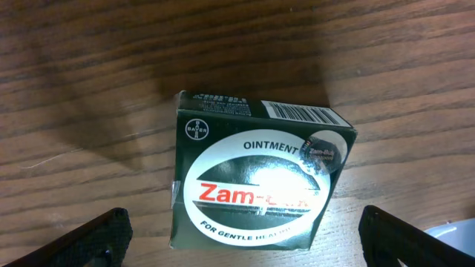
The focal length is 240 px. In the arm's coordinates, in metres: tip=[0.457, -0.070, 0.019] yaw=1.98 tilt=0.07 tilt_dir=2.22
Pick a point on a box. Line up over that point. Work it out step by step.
Box: pixel (263, 149)
Spot straight below the gripper: (236, 219)
Offset right in the image ≈ 0.009 m
Offset up in the image ≈ 0.032 m
Image right, in the arm's axes = (cos(yaw), sin(yaw)) = (cos(1.98), sin(1.98)) = (-0.398, 0.917)
Image up, in the arm's axes = (-sin(yaw), cos(yaw)) = (-0.917, -0.398)
Move = offset right * image right + offset up * image up = 0.009 * (-0.398, 0.917) + 0.032 * (-0.917, -0.398) = (-0.033, -0.004) m
Target = tip + move = (0.457, -0.070) + (-0.033, -0.004) = (0.424, -0.074) m
Length of the move = sqrt((-0.033)^2 + (-0.004)^2) = 0.033 m
Lined up before moving (within 0.02 m)? 0.033 >= 0.02, so no
